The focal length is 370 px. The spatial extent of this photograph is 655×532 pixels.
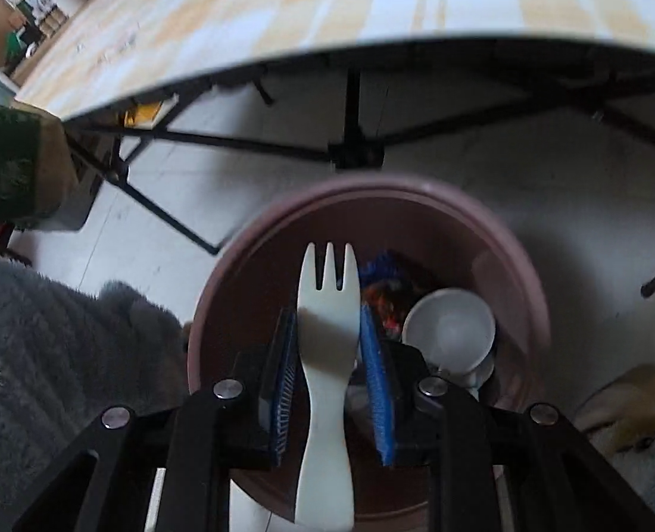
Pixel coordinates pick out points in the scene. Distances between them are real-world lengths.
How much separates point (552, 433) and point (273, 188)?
74.7 cm

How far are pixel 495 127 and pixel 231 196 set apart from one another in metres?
0.583

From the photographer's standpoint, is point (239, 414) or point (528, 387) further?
point (528, 387)

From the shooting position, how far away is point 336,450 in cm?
11.1

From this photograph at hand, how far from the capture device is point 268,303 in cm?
33.3

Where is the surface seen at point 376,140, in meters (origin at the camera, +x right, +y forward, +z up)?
(0.044, 0.311, 0.111)

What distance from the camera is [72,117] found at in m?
0.199

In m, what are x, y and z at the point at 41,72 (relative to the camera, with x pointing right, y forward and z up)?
(-0.444, 0.375, 0.282)

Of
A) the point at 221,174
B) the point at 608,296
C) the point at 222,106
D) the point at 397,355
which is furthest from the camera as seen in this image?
the point at 222,106

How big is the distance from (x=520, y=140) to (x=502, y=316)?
1.518 ft

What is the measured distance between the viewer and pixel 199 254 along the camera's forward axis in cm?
77.8

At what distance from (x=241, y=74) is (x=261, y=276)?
0.202m

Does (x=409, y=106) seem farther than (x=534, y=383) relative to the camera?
Yes

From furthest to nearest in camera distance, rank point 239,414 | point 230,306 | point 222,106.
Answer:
1. point 222,106
2. point 230,306
3. point 239,414

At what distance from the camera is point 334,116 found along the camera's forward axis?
29.99 inches

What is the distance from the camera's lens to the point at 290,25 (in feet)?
0.417

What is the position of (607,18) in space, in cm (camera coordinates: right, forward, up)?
(9.5, 7.4, 7.9)

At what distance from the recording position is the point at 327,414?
117 millimetres

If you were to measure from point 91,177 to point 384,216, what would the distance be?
1.152 m

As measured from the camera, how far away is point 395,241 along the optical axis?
32.5cm

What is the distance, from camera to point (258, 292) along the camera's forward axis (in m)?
0.320

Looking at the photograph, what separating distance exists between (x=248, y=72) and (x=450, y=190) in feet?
0.542

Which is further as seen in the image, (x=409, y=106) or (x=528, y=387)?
(x=409, y=106)
